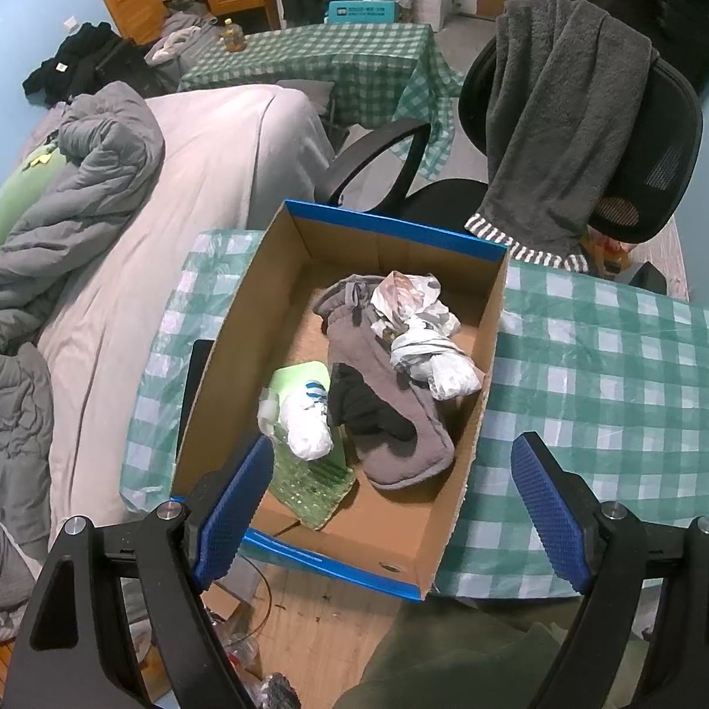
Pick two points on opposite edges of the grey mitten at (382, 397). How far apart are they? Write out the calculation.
Real span ≈ 20.4 cm
Endpoints: (334, 284), (418, 481)
Span in pixels = √((418 - 334)² + (481 - 284)²) = 214 px
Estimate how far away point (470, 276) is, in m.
0.36
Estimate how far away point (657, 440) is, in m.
0.34
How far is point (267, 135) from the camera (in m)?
0.88
